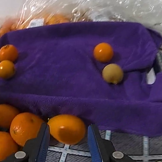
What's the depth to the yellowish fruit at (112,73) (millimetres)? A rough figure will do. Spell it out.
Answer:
One hundred seventy-seven millimetres
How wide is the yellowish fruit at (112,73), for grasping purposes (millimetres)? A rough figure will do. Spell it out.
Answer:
Twenty-nine millimetres
